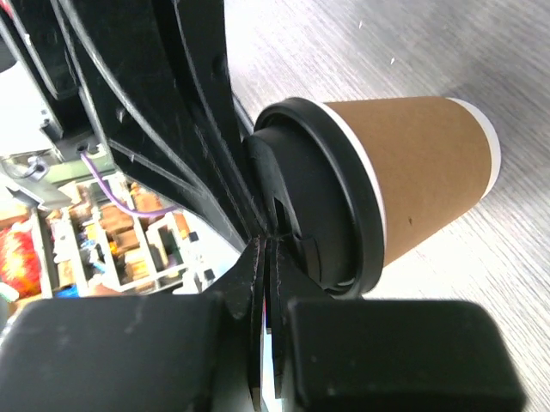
### At what distance from the camera does the surface at (54, 17) appear?
9.5 centimetres or so.

### Say whether the surface at (53, 279) is located less than 160 centimetres from the camera that shot this. (Y/N)
N

### whether the surface at (449, 26) is farther from the viewer than the surface at (21, 41)
(Y/N)
Y

### So how far away from us is the surface at (467, 175) in this picture?
13.9 centimetres, roughly.

### Distance between the surface at (449, 26) and the surface at (43, 253) please
Around 400.2 centimetres, point to point.

